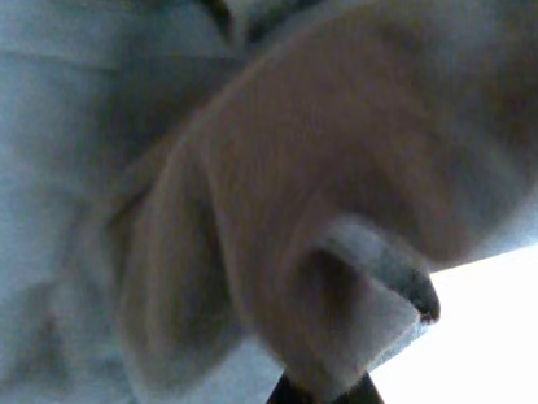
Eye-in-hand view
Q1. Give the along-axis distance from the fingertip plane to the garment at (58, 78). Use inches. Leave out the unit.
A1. 1.3

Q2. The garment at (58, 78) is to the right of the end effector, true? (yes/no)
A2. No.

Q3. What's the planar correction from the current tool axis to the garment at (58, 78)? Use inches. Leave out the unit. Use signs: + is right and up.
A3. -2.5, 2.2

